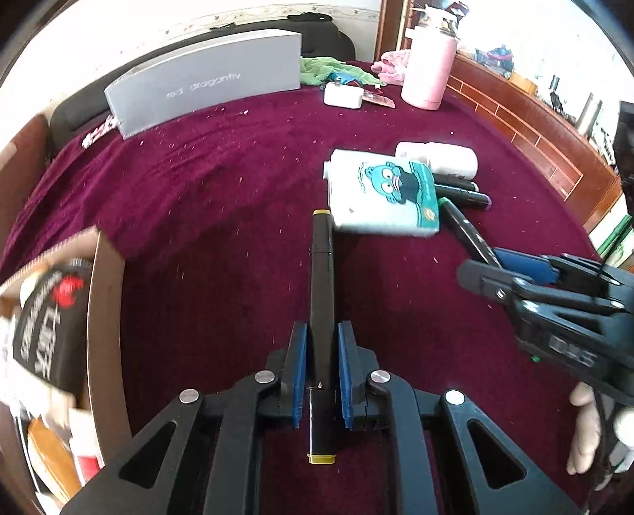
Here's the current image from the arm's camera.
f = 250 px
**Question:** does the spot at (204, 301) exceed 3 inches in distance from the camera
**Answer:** yes

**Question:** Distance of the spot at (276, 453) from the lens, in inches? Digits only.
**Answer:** 3.6

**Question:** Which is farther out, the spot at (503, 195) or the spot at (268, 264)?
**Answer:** spot at (503, 195)

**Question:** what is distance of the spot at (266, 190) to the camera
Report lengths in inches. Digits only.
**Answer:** 7.3

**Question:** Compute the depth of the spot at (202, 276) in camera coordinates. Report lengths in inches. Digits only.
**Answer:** 5.6

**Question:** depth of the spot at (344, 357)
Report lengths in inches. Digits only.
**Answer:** 3.3

